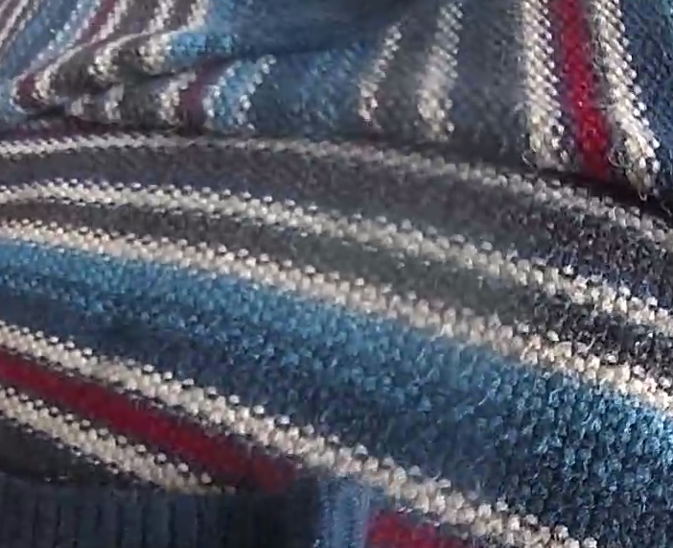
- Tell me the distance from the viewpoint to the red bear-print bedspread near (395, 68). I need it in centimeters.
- I can't find the red bear-print bedspread in this picture.
